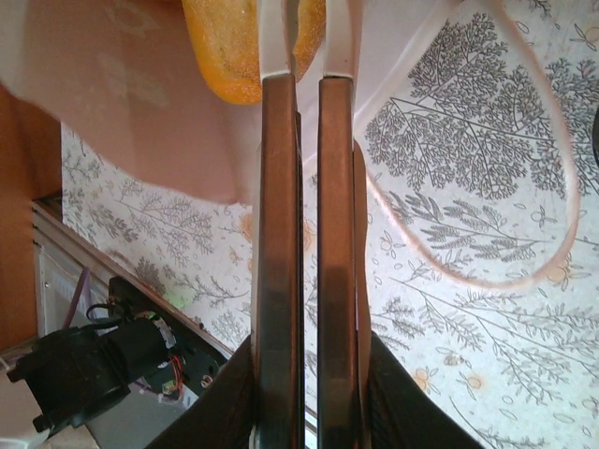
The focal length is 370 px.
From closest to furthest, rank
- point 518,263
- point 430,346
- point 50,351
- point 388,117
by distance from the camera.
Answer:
point 518,263 → point 388,117 → point 430,346 → point 50,351

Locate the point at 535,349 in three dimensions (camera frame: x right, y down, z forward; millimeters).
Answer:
(151, 78, 232)

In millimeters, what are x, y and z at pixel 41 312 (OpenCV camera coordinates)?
(-465, 152, 647)

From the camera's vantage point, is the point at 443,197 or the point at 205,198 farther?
the point at 205,198

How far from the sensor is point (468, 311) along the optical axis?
0.818ft

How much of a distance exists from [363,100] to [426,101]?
4.4 centimetres

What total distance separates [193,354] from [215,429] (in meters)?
0.386

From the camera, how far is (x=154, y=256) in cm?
43.1

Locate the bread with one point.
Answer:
[219,47]

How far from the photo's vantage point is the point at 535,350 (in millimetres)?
232

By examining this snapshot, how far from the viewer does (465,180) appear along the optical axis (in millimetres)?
232

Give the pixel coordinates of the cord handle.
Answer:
(573, 188)

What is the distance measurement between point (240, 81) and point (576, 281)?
0.217m

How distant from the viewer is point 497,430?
0.257 metres

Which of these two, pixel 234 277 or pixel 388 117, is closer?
pixel 388 117

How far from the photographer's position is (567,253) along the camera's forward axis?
0.692 feet

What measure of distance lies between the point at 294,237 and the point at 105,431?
714 mm

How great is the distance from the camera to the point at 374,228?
0.897 feet

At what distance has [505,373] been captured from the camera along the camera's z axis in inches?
9.66
